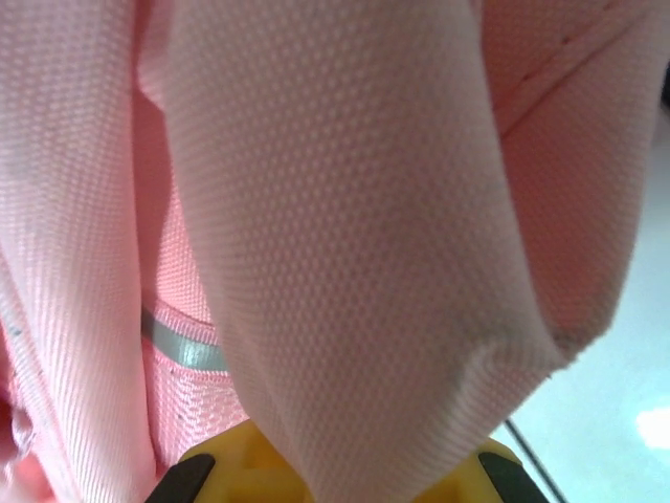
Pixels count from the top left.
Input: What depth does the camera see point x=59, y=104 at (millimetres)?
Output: 63
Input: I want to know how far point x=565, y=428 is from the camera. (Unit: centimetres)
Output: 13.4
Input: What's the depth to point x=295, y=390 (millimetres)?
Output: 59
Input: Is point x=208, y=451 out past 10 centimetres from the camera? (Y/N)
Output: N
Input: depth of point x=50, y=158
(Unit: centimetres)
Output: 6.8
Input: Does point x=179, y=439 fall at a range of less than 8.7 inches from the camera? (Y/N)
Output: Y
